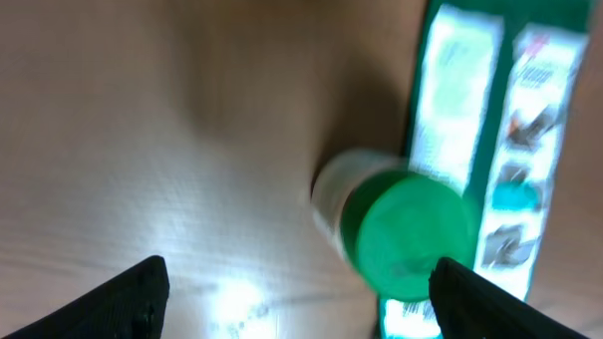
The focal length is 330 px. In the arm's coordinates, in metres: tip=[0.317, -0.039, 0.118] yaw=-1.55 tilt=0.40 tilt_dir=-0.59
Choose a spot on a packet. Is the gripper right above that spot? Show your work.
Packet: at (494, 130)
Spot straight below the gripper: (251, 185)
Offset right in the picture ≈ 0.177 m
Offset up in the picture ≈ 0.038 m
Picture right, in the arm's axes = (cos(yaw), sin(yaw)) = (cos(-1.55), sin(-1.55)) = (0.021, -1.000)
Picture up, in the arm's axes = (-sin(yaw), cos(yaw)) = (1.000, 0.021)
Move = offset right × picture right + offset up × picture up = 0.177 × (0.021, -1.000) + 0.038 × (1.000, 0.021) = (0.042, -0.176) m
New position = tip + move = (0.317, -0.039) + (0.042, -0.176) = (0.359, -0.215) m
Distance to move = √(0.042² + (-0.176)²) = 0.181 m
Lined up (within 0.02 m)? 0.181 ≥ 0.02, so no
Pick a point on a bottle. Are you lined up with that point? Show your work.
Bottle: at (405, 233)
Spot straight below the gripper: (251, 185)
Offset right in the picture ≈ 0.067 m
Offset up in the picture ≈ -0.010 m
Picture right, in the arm's axes = (cos(yaw), sin(yaw)) = (cos(-1.55), sin(-1.55)) = (0.021, -1.000)
Picture up, in the arm's axes = (-sin(yaw), cos(yaw)) = (1.000, 0.021)
Move = offset right × picture right + offset up × picture up = 0.067 × (0.021, -1.000) + (-0.010) × (1.000, 0.021) = (-0.009, -0.067) m
New position = tip + move = (0.317, -0.039) + (-0.009, -0.067) = (0.308, -0.106) m
Distance to move = √((-0.009)² + (-0.067)²) = 0.068 m
Lined up (within 0.02 m)? 0.068 ≥ 0.02, so no
